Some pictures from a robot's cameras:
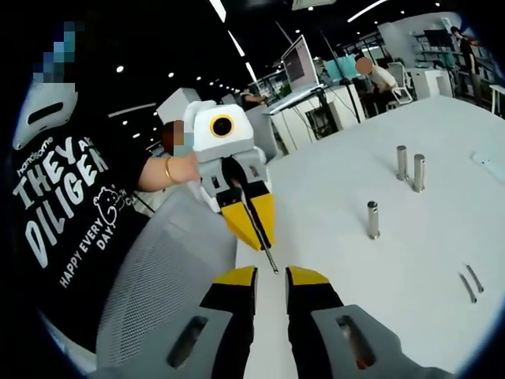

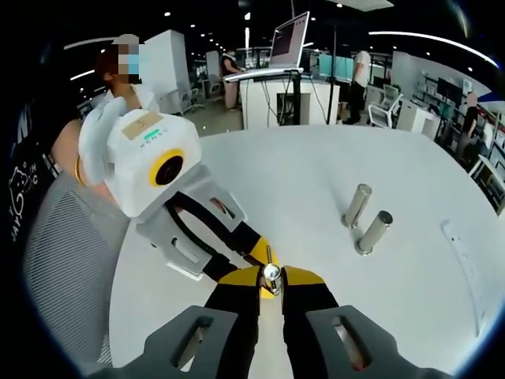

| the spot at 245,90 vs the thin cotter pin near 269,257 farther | The spot at 245,90 |
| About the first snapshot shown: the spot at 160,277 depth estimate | 19.3cm |
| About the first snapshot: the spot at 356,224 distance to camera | 22.8cm |
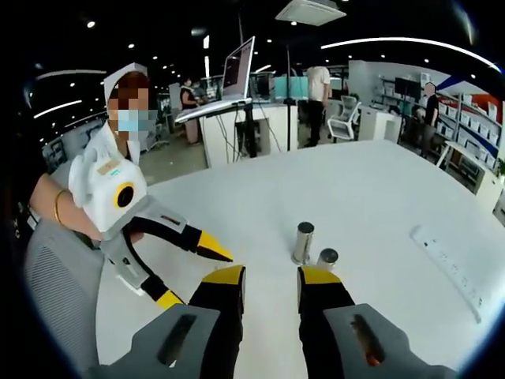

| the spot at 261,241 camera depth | 25.0cm |
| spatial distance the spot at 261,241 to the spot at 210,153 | 177.5cm |
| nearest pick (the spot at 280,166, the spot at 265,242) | The spot at 265,242 |
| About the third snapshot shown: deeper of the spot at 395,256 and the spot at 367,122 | The spot at 367,122 |
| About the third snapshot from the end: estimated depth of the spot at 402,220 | 18.0cm |
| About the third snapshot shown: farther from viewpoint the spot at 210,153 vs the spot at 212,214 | The spot at 210,153 |
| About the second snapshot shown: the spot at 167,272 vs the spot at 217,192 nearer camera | The spot at 217,192 |
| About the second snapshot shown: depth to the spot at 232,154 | 36.1cm |
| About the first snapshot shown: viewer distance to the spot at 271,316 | 17.5cm |
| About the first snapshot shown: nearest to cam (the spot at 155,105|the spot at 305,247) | The spot at 305,247 |
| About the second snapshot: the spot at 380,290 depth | 13.5cm |
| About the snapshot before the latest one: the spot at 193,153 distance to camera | 9.9cm |
